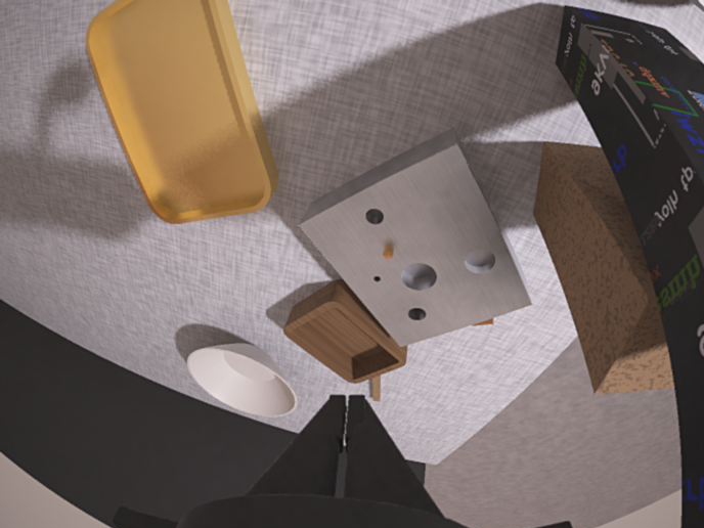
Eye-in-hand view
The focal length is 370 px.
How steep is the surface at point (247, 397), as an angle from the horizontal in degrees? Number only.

47

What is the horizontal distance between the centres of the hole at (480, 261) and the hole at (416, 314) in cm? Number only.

7

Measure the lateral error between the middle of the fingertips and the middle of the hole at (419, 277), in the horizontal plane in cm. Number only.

6

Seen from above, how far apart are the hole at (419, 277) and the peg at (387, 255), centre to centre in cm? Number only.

3

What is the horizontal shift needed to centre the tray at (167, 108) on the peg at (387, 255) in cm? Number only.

19

